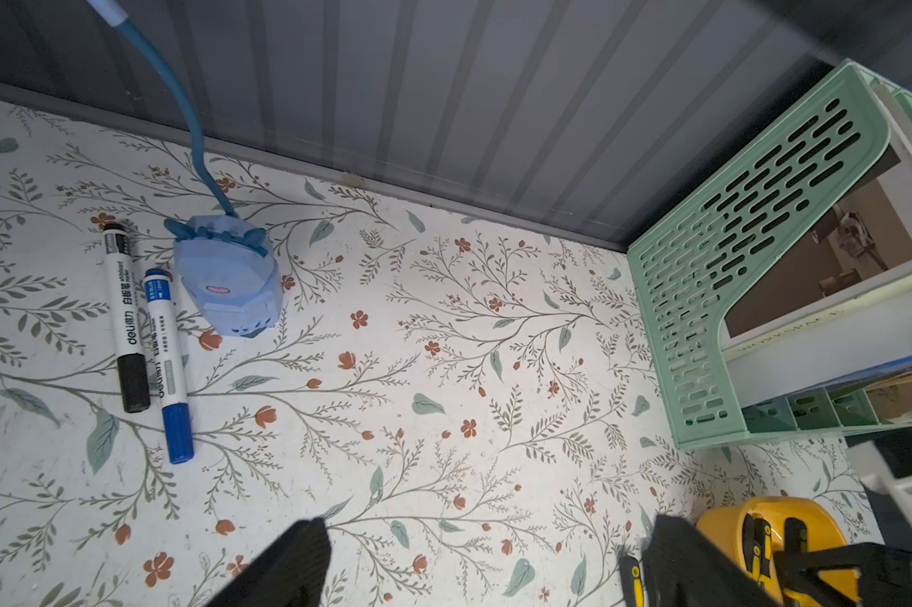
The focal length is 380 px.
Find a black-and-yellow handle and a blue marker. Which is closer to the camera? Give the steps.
Black-and-yellow handle: at (627, 565), depth ≈ 35.7 cm
Blue marker: at (158, 289), depth ≈ 29.0 cm
Compare the depths: 29.0 < 35.7
Closer to the camera: blue marker
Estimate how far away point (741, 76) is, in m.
0.345
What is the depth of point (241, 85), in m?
0.347
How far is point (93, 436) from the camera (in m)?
0.257
